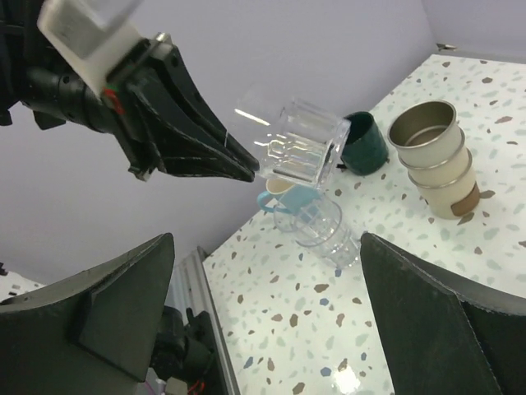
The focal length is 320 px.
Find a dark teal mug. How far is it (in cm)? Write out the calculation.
Location: (364, 154)
Endpoints: (346, 117), (373, 171)
Span in pixels = √((373 − 346)² + (171 − 117)²) = 60 px
Real span ≈ 11.5 cm
Distance from the camera = focal length × real span ÷ span in pixels = 320 × 11.5 ÷ 60 = 61.3 cm
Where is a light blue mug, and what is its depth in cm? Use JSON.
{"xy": [294, 197], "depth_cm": 56.3}
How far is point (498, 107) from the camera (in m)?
0.519
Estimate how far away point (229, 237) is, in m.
0.802
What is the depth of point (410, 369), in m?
0.097
